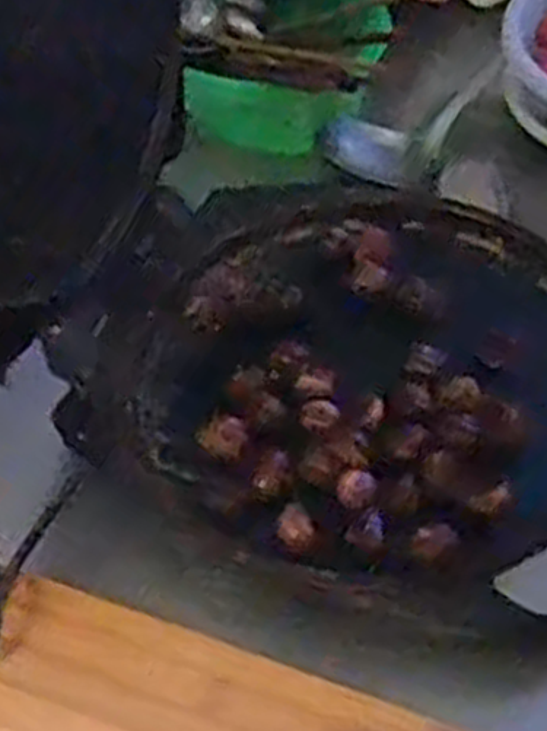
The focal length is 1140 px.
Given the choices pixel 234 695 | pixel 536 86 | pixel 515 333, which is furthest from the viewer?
pixel 536 86

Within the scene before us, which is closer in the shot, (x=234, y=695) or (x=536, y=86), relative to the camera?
(x=234, y=695)

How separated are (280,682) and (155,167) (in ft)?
1.099

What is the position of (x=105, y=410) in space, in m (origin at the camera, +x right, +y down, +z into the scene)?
(-0.098, 0.027, 0.669)

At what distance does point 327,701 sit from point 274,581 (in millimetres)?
70

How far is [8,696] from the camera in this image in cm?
60.2

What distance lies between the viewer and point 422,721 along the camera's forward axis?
56.7 centimetres

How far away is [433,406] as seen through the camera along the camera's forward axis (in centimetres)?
65.1

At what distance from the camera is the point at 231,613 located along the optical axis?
2.029 feet

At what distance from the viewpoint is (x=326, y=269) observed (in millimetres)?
733

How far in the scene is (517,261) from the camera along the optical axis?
723mm

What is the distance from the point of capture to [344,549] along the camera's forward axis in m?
0.593

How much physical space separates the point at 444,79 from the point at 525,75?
16.3 cm

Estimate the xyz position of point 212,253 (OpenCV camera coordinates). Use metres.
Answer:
(-0.039, -0.072, 0.750)

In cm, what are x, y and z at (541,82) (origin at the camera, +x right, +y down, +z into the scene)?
(18.1, -18.9, 77.7)

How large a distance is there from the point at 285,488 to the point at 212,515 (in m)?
0.043

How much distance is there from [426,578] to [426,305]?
190mm

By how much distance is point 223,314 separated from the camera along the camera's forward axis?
2.361 ft

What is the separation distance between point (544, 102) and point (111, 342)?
1.122 ft

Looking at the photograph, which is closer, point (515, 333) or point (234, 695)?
point (234, 695)

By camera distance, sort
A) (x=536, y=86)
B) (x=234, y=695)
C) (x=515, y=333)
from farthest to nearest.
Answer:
(x=536, y=86)
(x=515, y=333)
(x=234, y=695)

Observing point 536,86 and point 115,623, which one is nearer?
point 115,623

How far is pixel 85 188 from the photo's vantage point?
68.7 centimetres
